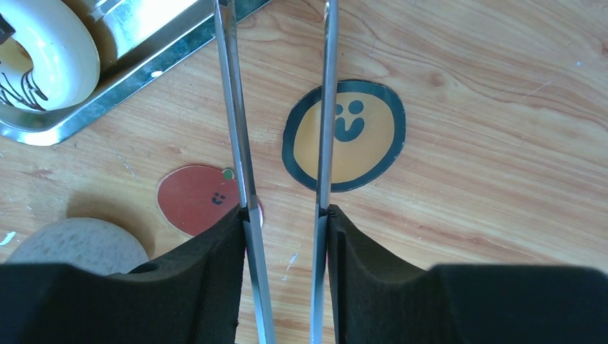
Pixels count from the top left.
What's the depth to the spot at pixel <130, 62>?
Around 18.2 cm.
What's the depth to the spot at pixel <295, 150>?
Around 22.1 cm.
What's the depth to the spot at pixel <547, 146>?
Around 21.7 cm.
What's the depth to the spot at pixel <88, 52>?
Around 16.6 cm.
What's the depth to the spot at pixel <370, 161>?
Around 22.5 cm.
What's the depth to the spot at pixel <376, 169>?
Around 22.9 cm.
